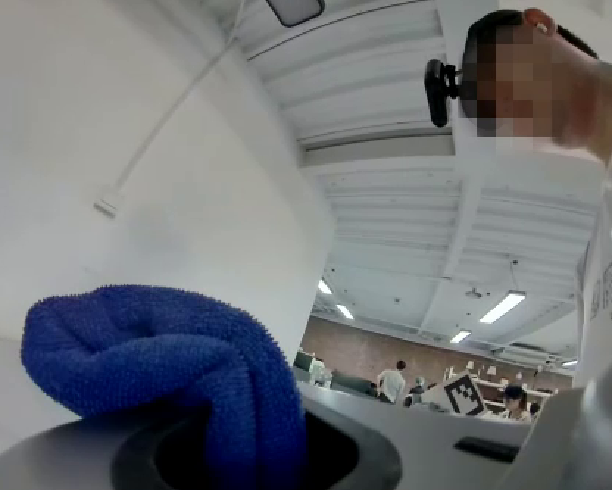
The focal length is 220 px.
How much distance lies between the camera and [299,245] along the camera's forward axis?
1826 millimetres

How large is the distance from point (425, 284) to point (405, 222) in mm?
1360

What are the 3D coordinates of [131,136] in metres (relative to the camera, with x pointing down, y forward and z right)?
(-0.450, 0.648, -0.632)

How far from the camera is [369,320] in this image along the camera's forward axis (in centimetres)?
546.8

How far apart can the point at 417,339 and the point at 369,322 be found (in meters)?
1.185

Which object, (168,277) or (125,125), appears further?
(168,277)

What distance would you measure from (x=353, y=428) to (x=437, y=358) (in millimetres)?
6060

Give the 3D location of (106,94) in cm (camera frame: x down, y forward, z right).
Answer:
(-60.0, 53.7, -67.9)

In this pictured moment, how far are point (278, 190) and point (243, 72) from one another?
0.789 metres

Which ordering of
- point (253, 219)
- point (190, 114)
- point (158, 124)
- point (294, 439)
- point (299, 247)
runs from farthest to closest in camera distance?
point (299, 247) → point (253, 219) → point (190, 114) → point (158, 124) → point (294, 439)

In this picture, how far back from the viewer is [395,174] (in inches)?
69.59

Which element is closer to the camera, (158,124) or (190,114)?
(158,124)

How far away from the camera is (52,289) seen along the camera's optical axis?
406 millimetres

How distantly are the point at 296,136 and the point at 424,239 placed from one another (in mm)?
1631

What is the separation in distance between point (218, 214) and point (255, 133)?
1.937ft

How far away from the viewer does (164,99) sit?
29.66 inches

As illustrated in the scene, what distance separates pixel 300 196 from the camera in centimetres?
180.5

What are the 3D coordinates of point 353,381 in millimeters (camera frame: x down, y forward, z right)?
(2033, 3073, 819)

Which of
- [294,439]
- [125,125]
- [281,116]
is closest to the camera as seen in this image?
[294,439]

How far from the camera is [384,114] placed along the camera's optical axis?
1384 mm

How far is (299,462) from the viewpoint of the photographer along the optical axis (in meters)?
0.061

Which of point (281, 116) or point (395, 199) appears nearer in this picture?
point (281, 116)

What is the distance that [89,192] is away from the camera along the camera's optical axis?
1.720 ft
